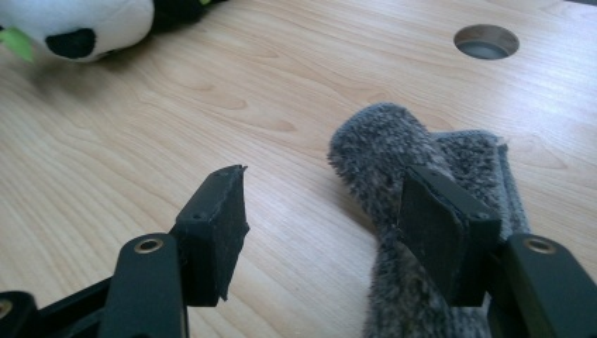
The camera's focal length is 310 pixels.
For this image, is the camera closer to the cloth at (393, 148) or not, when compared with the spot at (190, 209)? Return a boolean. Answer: false
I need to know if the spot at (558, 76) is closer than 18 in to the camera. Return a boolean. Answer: true
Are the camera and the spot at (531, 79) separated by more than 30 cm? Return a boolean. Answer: false
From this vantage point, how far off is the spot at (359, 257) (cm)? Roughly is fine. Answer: 17 cm
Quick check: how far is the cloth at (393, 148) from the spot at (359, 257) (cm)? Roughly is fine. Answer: 7 cm
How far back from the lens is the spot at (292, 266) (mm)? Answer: 173 mm
